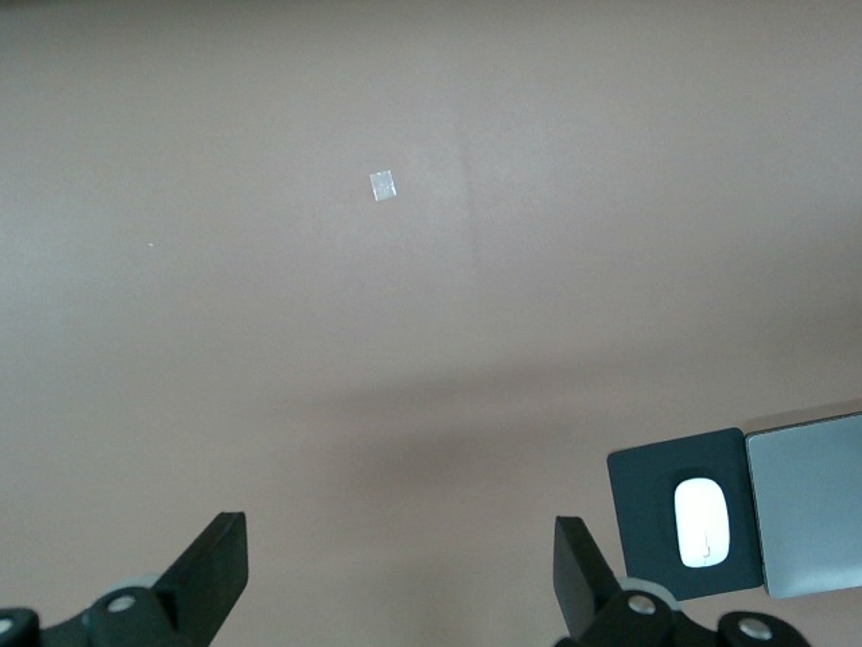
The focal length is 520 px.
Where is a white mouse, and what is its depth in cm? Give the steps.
Pixel: (702, 522)
Edges: (676, 525), (728, 519)
Span in the image = √((728 - 676)² + (525 - 519)²) = 52 px
Actual span ≈ 6.1 cm
Distance from the camera = focal length × actual span / span in the image = 520 × 6.1 / 52 = 61.0 cm
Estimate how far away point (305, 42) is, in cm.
57.1
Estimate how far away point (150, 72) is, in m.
0.580
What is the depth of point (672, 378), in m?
0.610
